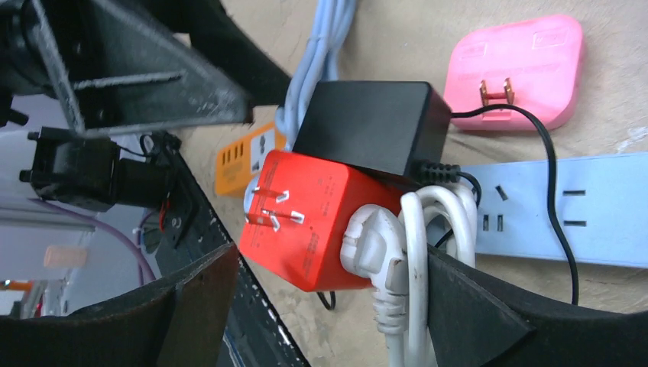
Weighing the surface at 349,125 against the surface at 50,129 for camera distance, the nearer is the surface at 349,125.
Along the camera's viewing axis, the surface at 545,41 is 16 cm out.
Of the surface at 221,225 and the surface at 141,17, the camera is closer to the surface at 141,17.
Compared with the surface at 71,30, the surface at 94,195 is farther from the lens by 24 cm.
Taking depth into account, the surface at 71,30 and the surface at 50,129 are 29 cm apart.
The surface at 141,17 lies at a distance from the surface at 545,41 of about 19 cm.
